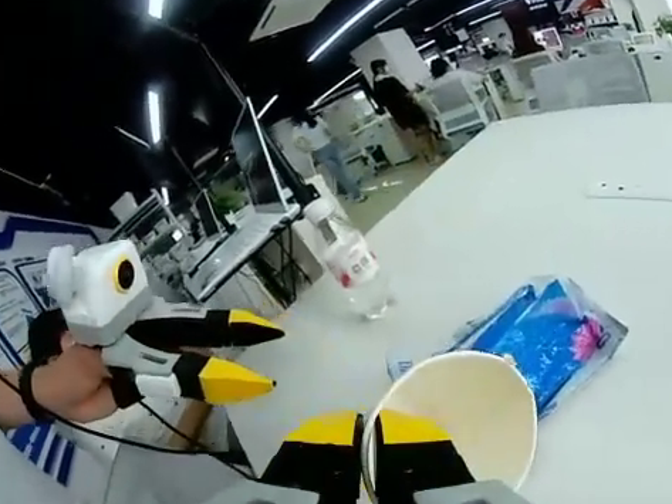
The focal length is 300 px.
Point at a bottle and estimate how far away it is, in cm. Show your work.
Location: (350, 260)
Edge pixels: (314, 201), (382, 314)
Size in pixels = sqrt((382 - 314)^2 + (314 - 201)^2) = 132 px
Actual size: about 17.3 cm
Distance from the camera = focal length * actual size / size in pixels = 300 * 17.3 / 132 = 39.3 cm
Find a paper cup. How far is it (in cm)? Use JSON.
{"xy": [473, 392], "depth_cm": 10.8}
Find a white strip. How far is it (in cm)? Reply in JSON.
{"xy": [324, 44], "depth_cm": 384.2}
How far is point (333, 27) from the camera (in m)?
3.448
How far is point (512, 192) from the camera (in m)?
0.491
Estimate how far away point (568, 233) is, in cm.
33.0
